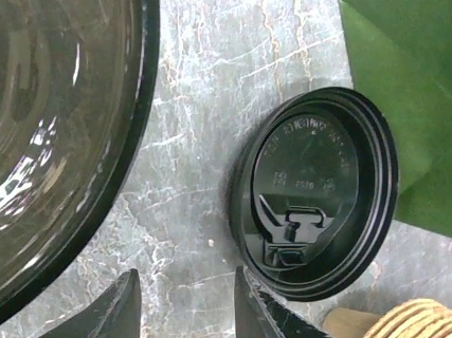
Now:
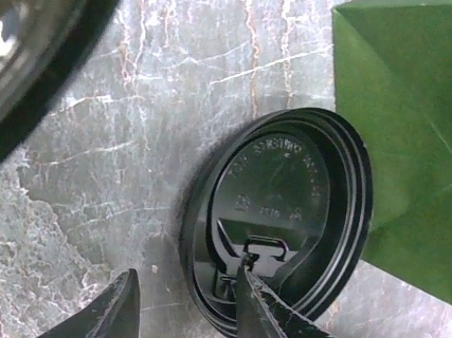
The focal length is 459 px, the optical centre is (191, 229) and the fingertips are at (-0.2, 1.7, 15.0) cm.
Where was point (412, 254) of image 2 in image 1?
[441, 207]
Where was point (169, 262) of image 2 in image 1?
[223, 235]
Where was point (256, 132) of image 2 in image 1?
[284, 115]
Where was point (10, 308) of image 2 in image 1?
[97, 283]
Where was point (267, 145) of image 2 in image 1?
[295, 125]
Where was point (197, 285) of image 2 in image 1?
[250, 255]
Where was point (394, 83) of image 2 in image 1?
[402, 56]
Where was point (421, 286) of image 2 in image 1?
out of view
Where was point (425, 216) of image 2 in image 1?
[447, 170]
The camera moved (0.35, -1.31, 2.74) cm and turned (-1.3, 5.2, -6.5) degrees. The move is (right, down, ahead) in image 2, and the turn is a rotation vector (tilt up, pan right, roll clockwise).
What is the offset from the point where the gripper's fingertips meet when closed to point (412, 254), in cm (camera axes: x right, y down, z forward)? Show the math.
Match in image 1: (441, 207)
Lens distortion: small
With the camera's turn undone = (441, 207) rotated by (1.3, -5.2, 6.5) degrees = (391, 223)
Shift in y = 223 - 254 = -31 px
Pixels from centre = 223 - 229 = -6 px
Depth = (focal length * move down - pixels from centre * move ahead) / shift = (459 * (-1.31) - (-6) * 2.74) / (-31) = (-601.29 - (-16.44)) / (-31) = -584.85 / (-31) = 18.9 cm
Right of the camera = (x - centre x) * depth / focal length = (412 - 191) * 18.9 / 459 = 9.1 cm
Down from the camera = (y - centre y) * depth / focal length = (254 - 229) * 18.9 / 459 = 1.0 cm
Offset = (right, down, depth) - fingertips = (9.1, 1.0, 18.9) - (-0.2, 1.7, 15.0) = (9.3, -0.7, 3.9) cm
Between the fingers? no
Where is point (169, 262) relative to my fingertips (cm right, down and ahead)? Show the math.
Match in image 1: (223, 235)
Lens distortion: small
With the camera's turn undone = (223, 235) rotated by (1.3, -5.2, 6.5) degrees = (181, 226)
Shift in y = 226 - 262 = -36 px
Pixels from centre = 226 - 229 = -3 px
Depth = (focal length * move down - pixels from centre * move ahead) / shift = (459 * (-1.31) - (-3) * 2.74) / (-36) = (-601.29 - (-8.22)) / (-36) = -593.07 / (-36) = 16.5 cm
Right of the camera = (x - centre x) * depth / focal length = (169 - 191) * 16.5 / 459 = -0.8 cm
Down from the camera = (y - centre y) * depth / focal length = (262 - 229) * 16.5 / 459 = 1.2 cm
Offset = (right, down, depth) - fingertips = (-0.8, 1.2, 16.5) - (-0.2, 1.7, 15.0) = (-0.6, -0.5, 1.5) cm
Between the fingers? maybe
